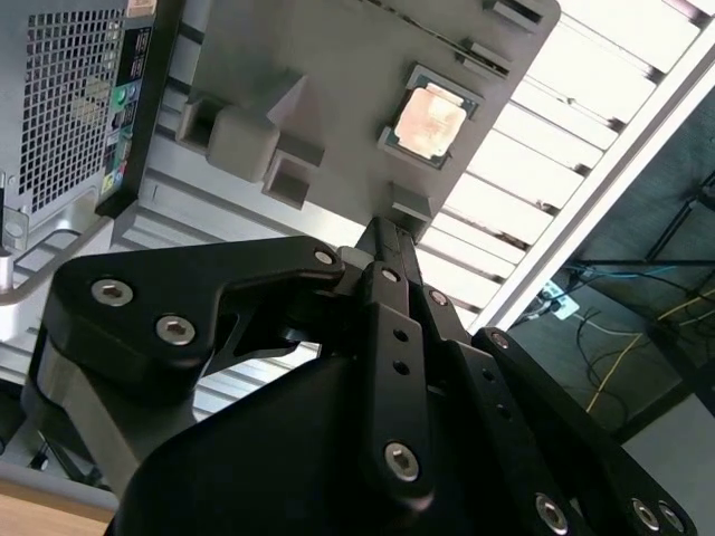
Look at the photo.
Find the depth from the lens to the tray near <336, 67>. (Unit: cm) about 31.8 centimetres
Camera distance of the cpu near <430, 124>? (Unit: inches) about 12.7 inches
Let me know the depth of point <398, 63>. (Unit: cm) about 31.5 centimetres
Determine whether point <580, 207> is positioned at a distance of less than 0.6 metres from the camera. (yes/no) yes
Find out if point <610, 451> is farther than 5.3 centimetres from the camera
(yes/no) yes
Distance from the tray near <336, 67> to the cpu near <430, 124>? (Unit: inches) about 3.1 inches
